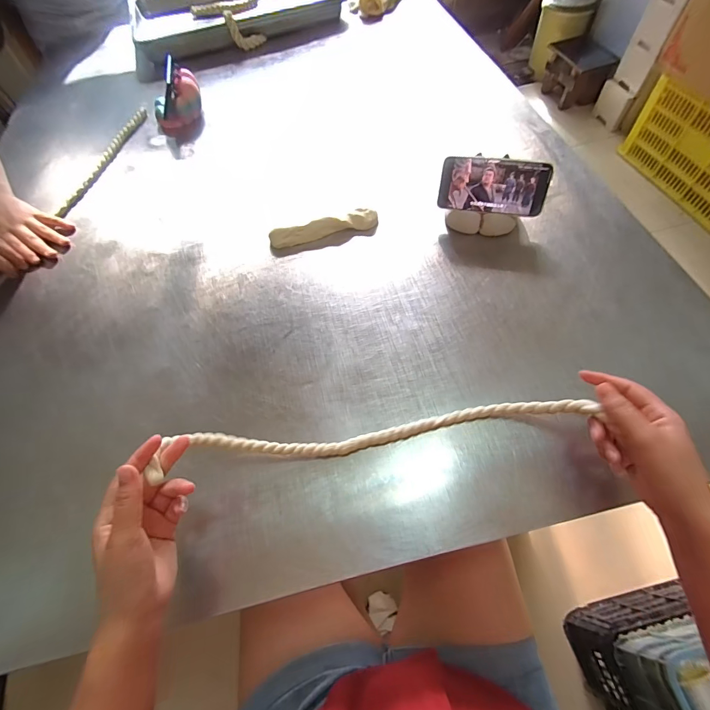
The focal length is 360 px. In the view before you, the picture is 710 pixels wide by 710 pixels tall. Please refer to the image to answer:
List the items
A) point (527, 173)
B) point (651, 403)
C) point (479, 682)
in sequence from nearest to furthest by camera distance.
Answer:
point (651, 403) < point (479, 682) < point (527, 173)

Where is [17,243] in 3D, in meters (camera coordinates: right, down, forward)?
(-0.540, -0.178, 0.573)

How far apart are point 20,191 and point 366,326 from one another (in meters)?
0.704

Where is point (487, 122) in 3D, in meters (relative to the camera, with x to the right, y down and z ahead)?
(0.279, -0.490, 0.759)

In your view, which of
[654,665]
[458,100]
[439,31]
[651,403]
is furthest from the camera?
[439,31]

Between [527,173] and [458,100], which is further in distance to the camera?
[458,100]

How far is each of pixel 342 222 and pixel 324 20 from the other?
857 millimetres

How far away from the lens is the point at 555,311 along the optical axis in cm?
49.0

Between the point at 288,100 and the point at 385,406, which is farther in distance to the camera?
the point at 288,100

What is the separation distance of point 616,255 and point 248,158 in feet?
2.398

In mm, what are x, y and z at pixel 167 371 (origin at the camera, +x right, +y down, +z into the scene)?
(-251, 23, 479)

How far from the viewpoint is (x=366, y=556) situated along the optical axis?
36.2cm

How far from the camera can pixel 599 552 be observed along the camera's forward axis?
87.0cm

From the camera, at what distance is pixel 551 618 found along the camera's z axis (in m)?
0.851

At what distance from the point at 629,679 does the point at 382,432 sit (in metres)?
0.769

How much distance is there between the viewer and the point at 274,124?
2.763 ft

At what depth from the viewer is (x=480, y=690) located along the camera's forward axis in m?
0.390

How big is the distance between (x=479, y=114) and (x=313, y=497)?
847 mm

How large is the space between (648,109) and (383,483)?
2.001 metres

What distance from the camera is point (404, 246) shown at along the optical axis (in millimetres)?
565

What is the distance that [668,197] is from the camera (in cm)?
148.9

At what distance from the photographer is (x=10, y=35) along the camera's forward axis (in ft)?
4.208

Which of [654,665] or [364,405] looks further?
[654,665]
